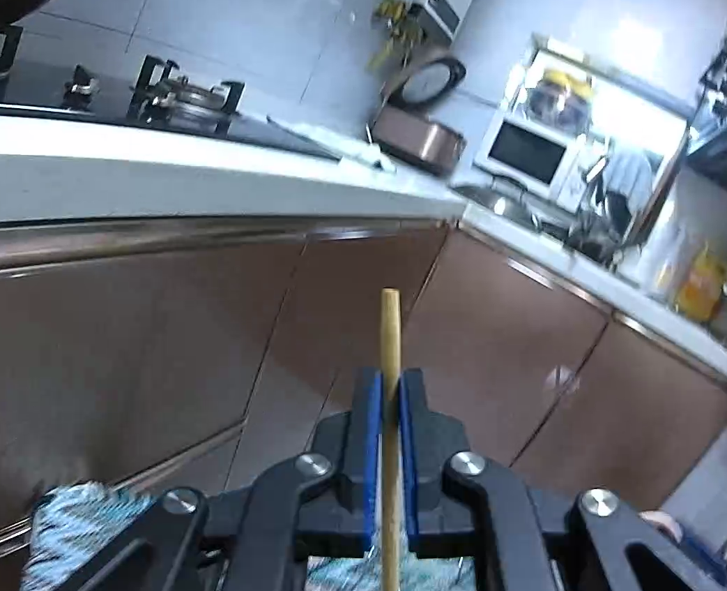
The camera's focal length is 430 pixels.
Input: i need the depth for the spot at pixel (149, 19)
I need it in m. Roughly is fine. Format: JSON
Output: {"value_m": 0.64}
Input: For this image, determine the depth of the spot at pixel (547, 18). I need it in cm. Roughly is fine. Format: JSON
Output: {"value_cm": 128}
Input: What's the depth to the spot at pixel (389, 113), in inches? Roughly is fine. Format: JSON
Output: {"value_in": 53}
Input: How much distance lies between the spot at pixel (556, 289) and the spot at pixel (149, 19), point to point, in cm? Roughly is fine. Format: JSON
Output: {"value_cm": 108}
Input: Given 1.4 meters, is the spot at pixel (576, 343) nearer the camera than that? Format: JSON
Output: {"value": true}
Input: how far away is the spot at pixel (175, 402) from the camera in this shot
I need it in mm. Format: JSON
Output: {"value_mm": 447}
